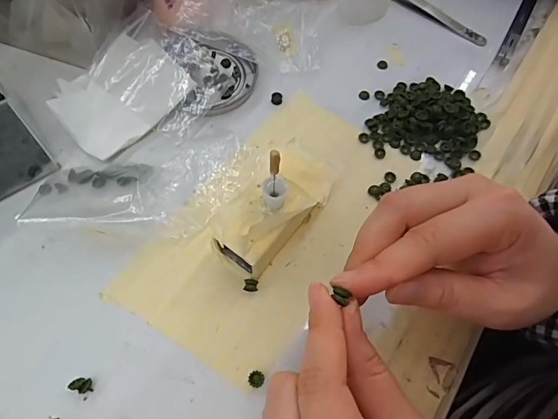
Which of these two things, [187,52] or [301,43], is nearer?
[187,52]

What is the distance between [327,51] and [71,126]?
20.2 cm

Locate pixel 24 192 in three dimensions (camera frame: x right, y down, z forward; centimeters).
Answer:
(-17.0, -1.1, 27.0)

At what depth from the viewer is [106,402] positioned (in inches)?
8.66

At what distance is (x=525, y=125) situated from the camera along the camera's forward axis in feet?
0.994

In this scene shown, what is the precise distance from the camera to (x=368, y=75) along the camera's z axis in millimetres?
329

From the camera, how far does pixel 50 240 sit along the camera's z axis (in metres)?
0.258

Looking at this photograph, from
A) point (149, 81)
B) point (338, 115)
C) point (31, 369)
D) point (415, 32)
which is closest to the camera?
point (31, 369)

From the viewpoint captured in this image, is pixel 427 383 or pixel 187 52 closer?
pixel 427 383

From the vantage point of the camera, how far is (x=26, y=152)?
0.278 m

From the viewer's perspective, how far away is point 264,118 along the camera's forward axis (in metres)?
0.306

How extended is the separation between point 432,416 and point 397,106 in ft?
0.674

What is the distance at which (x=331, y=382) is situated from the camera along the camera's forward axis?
0.148 metres

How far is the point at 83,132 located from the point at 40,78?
8.0 centimetres

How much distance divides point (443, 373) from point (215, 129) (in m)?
0.216

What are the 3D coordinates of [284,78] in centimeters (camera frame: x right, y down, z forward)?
(0.5, -10.4, 32.3)

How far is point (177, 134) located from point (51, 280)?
0.408 ft

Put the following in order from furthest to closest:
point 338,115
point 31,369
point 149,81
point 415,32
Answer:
point 415,32, point 338,115, point 149,81, point 31,369

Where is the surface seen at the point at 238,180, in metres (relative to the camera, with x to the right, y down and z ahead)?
(-0.027, -0.019, 0.274)

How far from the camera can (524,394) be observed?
11.89 inches

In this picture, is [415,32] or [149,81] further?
[415,32]

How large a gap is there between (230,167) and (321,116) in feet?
0.278

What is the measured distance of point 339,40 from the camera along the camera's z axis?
338mm
